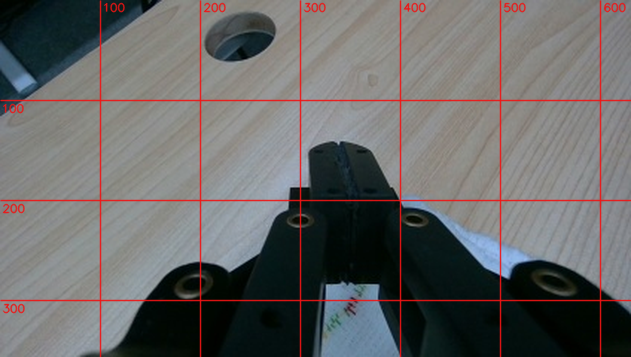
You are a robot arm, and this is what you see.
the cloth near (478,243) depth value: 134 millimetres
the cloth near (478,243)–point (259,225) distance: 97 millimetres
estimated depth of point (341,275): 91 millimetres
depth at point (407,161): 162 millimetres
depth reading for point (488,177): 153 millimetres
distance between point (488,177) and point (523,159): 20 millimetres
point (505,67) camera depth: 183 millimetres
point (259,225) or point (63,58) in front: Point (259,225)
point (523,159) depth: 155 millimetres
